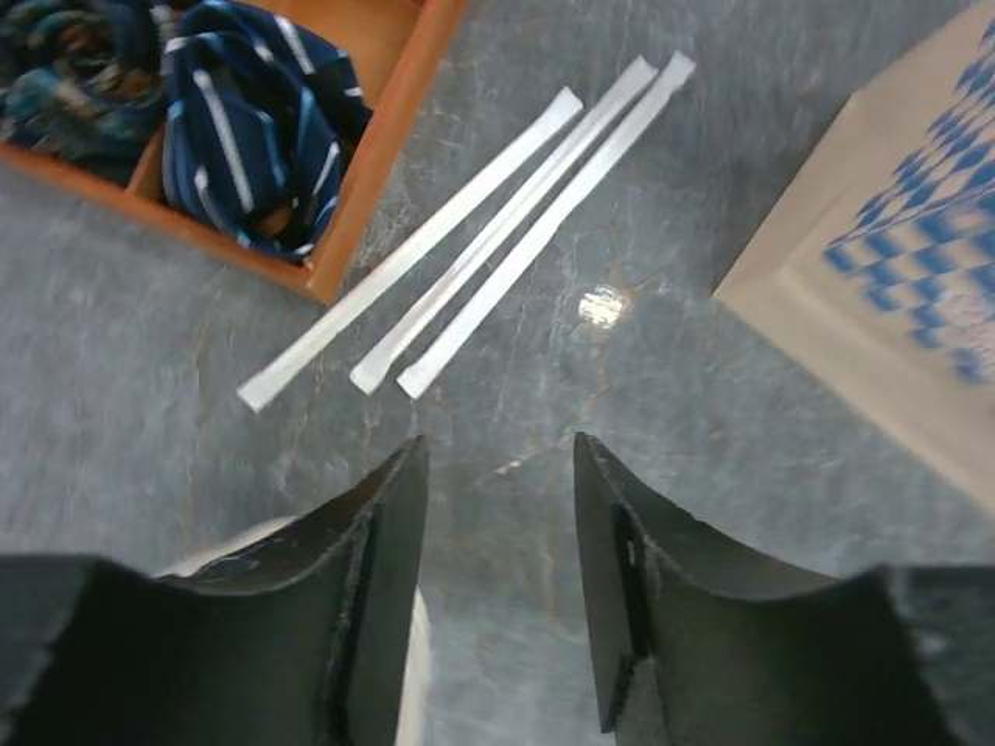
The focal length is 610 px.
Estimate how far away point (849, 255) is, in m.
0.227
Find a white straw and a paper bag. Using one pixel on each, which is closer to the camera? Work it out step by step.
White straw: at (415, 379), depth: about 31.9 cm
Paper bag: at (865, 275), depth: about 23.0 cm
Depths: 23.0 < 31.9
Answer: paper bag
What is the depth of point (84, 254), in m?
0.309
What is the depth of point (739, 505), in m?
0.337
